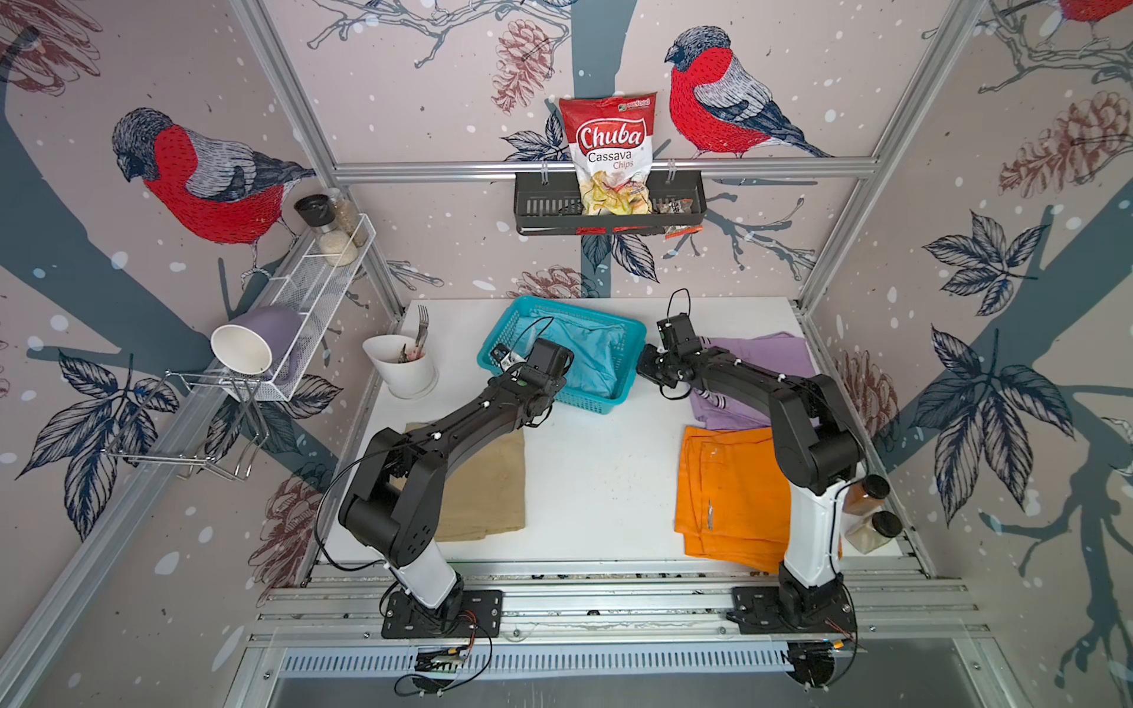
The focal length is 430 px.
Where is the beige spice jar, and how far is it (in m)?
(877, 531), 0.750 m
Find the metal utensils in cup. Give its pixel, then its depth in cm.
(416, 351), 102.0 cm
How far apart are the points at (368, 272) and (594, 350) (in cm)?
64.1
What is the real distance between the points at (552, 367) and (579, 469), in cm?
30.8
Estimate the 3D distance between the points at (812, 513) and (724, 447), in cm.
33.7
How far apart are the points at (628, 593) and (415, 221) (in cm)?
96.2
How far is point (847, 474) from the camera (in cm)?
56.0
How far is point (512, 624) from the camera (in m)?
0.74
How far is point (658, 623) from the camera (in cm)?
73.9
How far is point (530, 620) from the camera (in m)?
0.75
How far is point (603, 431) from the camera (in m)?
0.98
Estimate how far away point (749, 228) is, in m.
1.12
